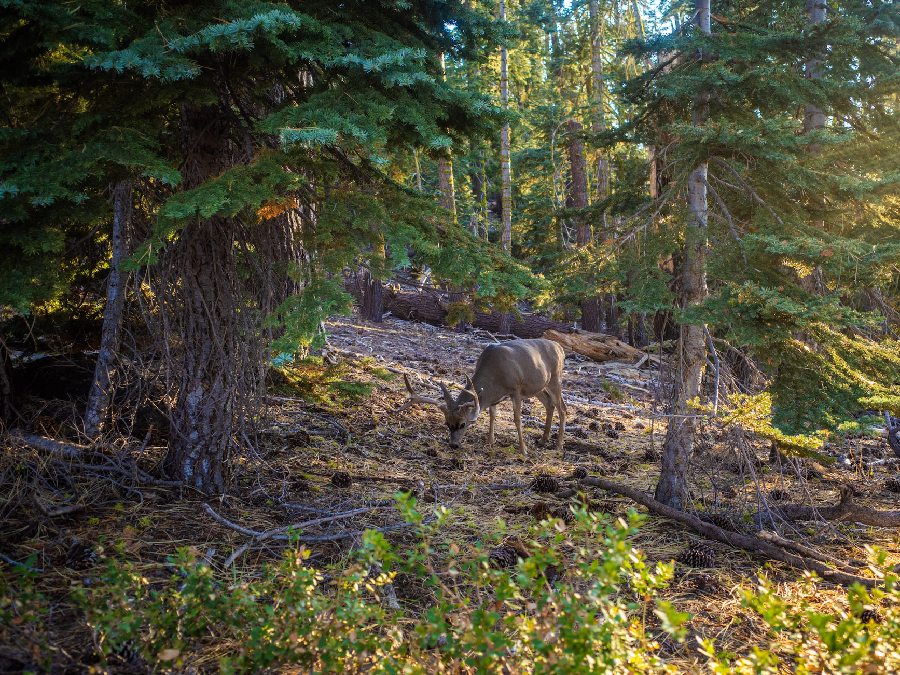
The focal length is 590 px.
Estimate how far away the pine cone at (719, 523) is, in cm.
533.2
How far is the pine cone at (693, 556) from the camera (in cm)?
471.1
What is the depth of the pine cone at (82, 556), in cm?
369.7
